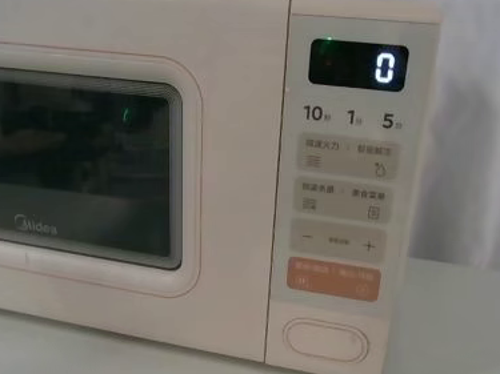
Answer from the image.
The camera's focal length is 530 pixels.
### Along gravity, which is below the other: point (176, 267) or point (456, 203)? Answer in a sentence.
The one that's lower is point (456, 203).

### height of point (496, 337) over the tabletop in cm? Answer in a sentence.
Measured up from the tabletop, point (496, 337) is at 0.0cm.

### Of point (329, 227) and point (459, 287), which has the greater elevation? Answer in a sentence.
Of point (329, 227) and point (459, 287), point (329, 227) is higher.

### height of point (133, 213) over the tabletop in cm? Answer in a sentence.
Point (133, 213) is 10.8cm above the tabletop.

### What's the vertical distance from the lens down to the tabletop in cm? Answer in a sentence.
The camera is 24.3cm above the tabletop.

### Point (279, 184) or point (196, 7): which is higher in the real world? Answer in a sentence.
The one that's higher is point (196, 7).

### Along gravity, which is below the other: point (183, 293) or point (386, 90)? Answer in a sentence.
Of point (183, 293) and point (386, 90), point (183, 293) is lower.

